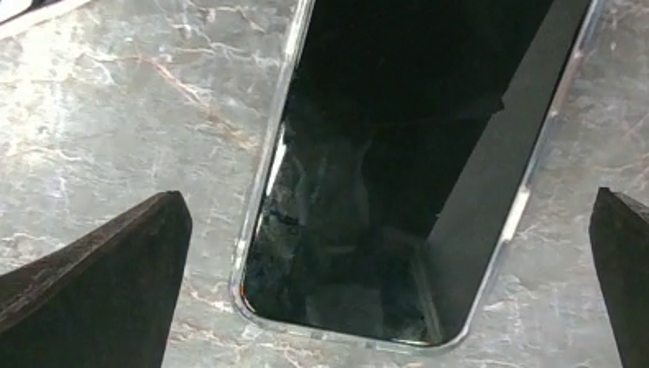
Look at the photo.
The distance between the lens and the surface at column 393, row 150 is 19.1 cm.
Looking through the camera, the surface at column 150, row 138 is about 20.9 cm away.
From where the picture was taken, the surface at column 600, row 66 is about 19.5 cm away.
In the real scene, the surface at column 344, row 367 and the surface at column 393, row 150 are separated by 8.3 cm, point to point.
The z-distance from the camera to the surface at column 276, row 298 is 21.2 cm.
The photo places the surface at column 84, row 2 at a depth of 18.4 cm.
